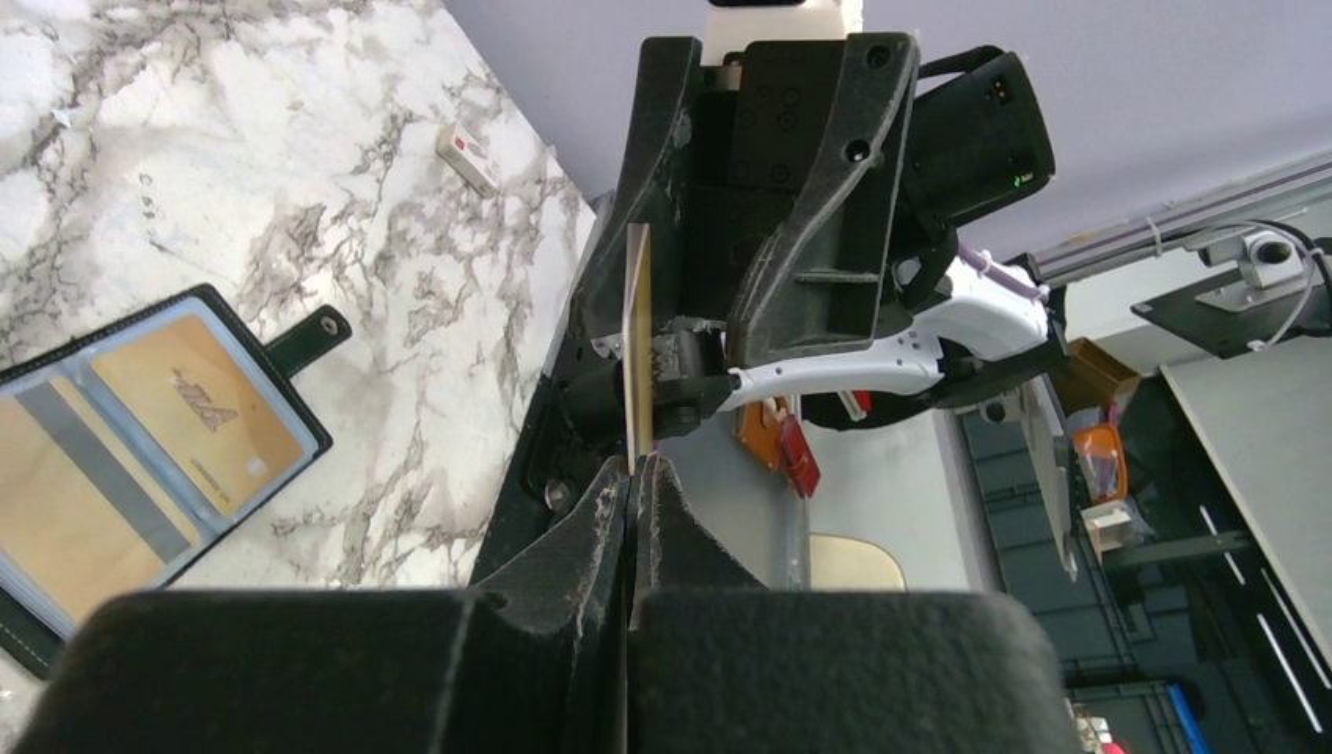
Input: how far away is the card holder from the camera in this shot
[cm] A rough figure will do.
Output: 30 centimetres
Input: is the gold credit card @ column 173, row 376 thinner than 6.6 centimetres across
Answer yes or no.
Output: yes
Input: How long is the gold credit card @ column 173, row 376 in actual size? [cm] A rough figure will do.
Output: 9 centimetres
